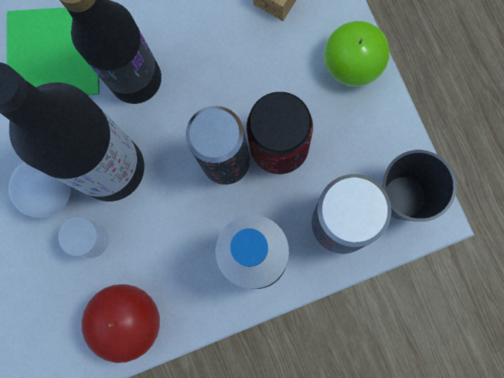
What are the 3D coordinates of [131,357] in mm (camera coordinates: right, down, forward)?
(-118, 166, 653)

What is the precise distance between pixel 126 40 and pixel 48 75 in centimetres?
18.8

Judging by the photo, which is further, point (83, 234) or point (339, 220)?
point (83, 234)

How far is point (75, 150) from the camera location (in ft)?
1.756

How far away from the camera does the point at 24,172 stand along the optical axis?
0.678m

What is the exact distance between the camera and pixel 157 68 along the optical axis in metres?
0.726

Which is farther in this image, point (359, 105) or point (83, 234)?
point (359, 105)

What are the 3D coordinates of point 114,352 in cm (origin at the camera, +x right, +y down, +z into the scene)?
(-13.2, 15.8, 64.3)

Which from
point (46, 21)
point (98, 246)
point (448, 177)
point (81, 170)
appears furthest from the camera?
point (46, 21)

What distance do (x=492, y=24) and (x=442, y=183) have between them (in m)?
1.103

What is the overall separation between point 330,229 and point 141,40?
255mm

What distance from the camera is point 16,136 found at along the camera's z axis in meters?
0.519

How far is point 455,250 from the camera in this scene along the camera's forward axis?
1.535m

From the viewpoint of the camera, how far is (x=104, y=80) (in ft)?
2.222

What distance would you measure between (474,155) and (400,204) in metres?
0.933

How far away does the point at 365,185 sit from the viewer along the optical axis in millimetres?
598

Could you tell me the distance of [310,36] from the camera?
74.9cm
